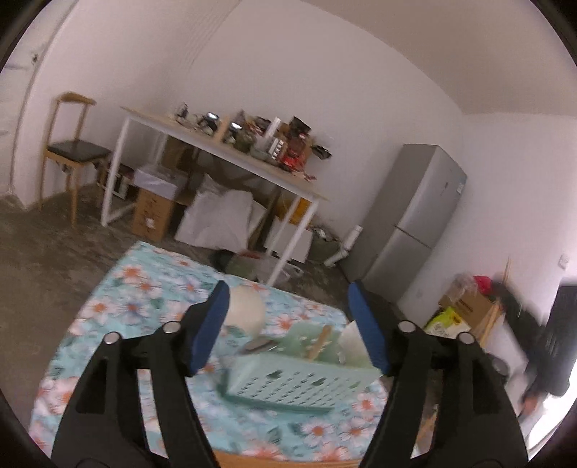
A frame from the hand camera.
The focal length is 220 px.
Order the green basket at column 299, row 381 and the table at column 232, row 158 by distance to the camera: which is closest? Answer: green basket
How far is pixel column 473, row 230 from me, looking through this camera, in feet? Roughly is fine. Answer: 5
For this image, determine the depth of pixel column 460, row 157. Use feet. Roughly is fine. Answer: 7
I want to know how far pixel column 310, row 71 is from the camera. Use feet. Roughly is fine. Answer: 6
